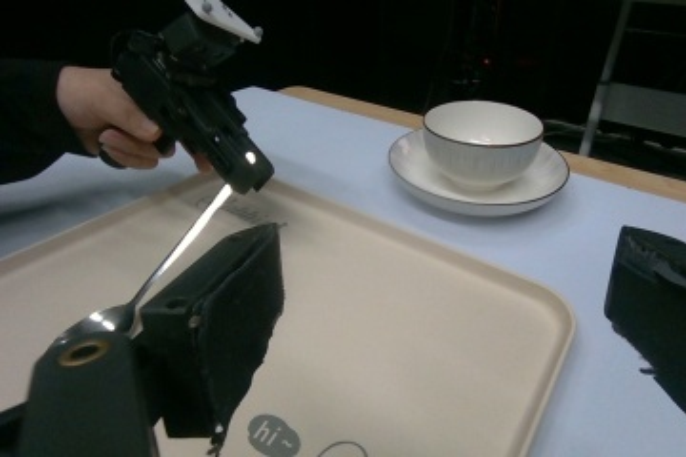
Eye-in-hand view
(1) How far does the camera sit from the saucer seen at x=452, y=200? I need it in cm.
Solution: Depth: 36.7 cm.
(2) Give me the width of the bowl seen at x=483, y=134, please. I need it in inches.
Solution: roughly 4.0 in
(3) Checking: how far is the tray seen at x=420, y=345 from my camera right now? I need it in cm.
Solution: I'd say 26.8 cm.
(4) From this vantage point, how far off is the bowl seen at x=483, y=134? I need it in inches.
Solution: The depth is 17.3 in.
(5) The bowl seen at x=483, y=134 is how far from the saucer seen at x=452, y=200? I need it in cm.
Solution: Roughly 11.3 cm.
